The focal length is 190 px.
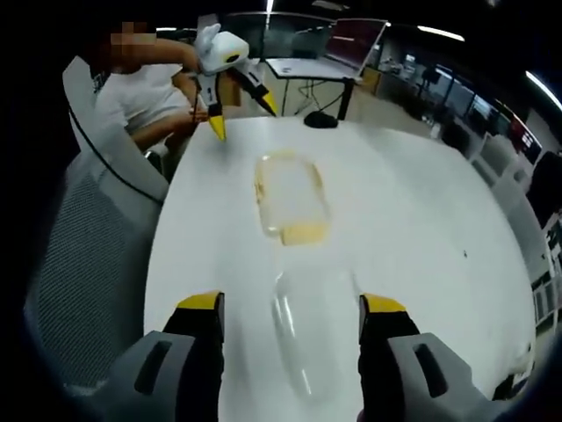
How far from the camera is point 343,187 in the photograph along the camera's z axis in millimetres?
332

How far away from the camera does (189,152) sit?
0.368 metres

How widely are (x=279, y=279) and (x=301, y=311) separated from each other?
4.9cm

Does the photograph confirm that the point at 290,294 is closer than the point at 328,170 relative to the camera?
Yes

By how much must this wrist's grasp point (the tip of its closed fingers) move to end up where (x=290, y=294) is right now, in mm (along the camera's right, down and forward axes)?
(-9, 43, 83)

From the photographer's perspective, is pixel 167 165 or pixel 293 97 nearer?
pixel 167 165

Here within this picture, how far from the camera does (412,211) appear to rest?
1.031ft

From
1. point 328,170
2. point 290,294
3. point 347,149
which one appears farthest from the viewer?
point 347,149

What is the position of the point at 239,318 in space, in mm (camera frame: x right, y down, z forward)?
(-57, 123, 187)

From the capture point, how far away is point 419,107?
124.61 inches

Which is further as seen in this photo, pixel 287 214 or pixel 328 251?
pixel 287 214

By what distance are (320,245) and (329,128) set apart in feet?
1.207

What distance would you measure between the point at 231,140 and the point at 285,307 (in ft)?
1.223

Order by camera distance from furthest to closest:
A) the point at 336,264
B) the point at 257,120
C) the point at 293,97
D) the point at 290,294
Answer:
the point at 293,97, the point at 257,120, the point at 336,264, the point at 290,294

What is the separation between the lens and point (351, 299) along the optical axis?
210mm

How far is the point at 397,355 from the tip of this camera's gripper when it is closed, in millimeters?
90

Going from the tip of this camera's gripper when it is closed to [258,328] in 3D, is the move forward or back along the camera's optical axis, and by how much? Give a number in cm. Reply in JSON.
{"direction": "forward", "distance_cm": 5.4}

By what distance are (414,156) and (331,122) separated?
0.913 ft

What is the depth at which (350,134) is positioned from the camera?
18.58 inches

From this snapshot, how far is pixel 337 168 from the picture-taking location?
36.5cm

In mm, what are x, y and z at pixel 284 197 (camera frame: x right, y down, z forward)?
(-7, -26, 303)

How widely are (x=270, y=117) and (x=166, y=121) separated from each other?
42.2cm

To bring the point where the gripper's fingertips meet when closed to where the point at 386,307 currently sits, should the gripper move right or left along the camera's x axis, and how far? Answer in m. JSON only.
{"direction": "right", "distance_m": 0.040}

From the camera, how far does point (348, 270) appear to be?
235 mm

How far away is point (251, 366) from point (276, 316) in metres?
0.069

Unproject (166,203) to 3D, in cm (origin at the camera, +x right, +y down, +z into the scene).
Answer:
(-21.5, -1.7, 27.7)

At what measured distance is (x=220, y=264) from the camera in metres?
0.226
